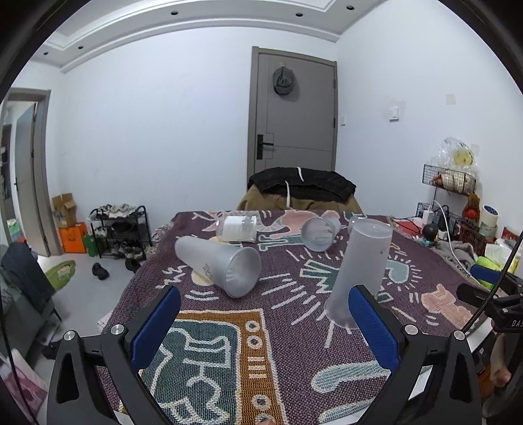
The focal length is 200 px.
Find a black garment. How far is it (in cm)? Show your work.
Position in the image: (301, 190)
Opposite edges: (250, 177), (355, 190)
Size in the image = √((355 − 250)² + (190 − 177)²) = 106 px
Real size ≈ 47.5 cm
Distance = focal length × real size ÷ size in the image = 200 × 47.5 ÷ 106 = 89.6 cm
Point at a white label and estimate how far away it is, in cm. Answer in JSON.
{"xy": [237, 227], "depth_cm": 49.9}
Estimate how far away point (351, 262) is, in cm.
24.5
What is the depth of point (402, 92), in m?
0.83
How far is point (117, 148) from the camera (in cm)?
148.2
